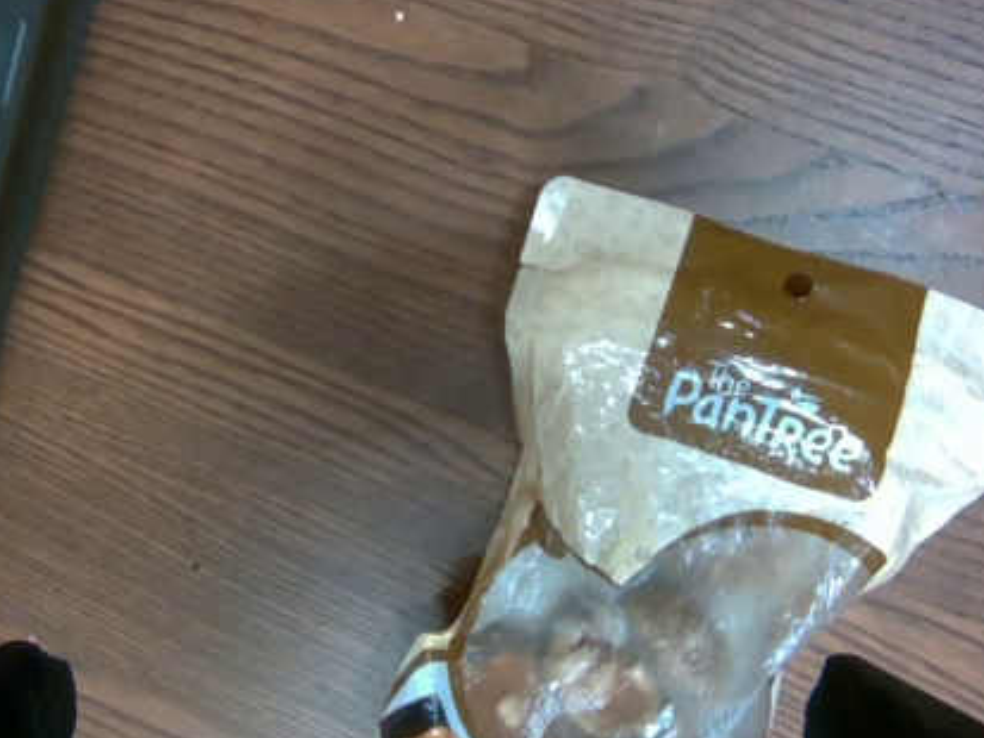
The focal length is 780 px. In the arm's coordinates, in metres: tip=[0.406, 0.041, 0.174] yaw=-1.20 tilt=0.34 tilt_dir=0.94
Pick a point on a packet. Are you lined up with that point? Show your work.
Packet: at (775, 403)
Spot straight below the gripper: (520, 435)
Error right in the image: about 0.072 m
Error up in the image: about 0.018 m
Image right, in the arm's axes = (cos(yaw), sin(yaw)) = (cos(-1.20), sin(-1.20)) = (0.362, -0.932)
Image up, in the arm's axes = (-sin(yaw), cos(yaw)) = (0.932, 0.362)
Move = error right * image right + error up * image up = 0.072 * (0.362, -0.932) + 0.018 * (0.932, 0.362) = (0.043, -0.061) m
Goal = tip + move = (0.406, 0.041) + (0.043, -0.061) = (0.449, -0.020) m
Distance to move = sqrt(0.043^2 + (-0.061)^2) = 0.075 m
Lined up (within 0.02 m)? 0.075 >= 0.02, so no
